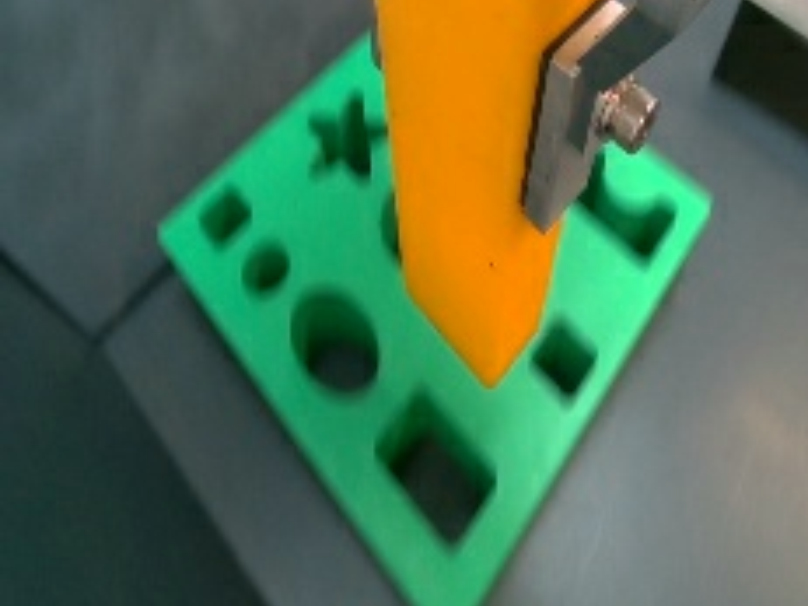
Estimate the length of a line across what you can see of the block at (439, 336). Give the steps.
Actual size ≈ 23.9 cm
Endpoints: (194, 192), (586, 423)
Apparent size = √((586 − 194)² + (423 − 192)²) = 455 px
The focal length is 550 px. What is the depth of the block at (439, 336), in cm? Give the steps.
Distance = focal length × actual size / apparent size = 550 × 23.9 / 455 = 28.9 cm
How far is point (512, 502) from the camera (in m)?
0.247
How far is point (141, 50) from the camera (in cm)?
34.4
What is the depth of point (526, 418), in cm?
26.3
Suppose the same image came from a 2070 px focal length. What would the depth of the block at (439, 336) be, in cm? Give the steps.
Distance = focal length × actual size / apparent size = 2070 × 23.9 / 455 = 108.7 cm
